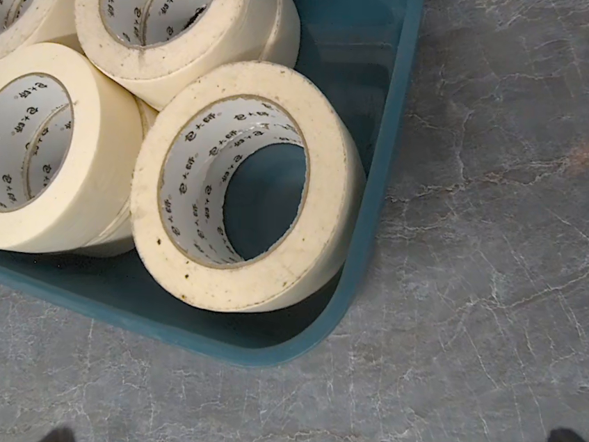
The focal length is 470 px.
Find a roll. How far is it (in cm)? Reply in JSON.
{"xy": [252, 106], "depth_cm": 24.1}
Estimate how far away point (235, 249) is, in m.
0.299
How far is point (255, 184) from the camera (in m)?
0.306
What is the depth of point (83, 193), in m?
0.258
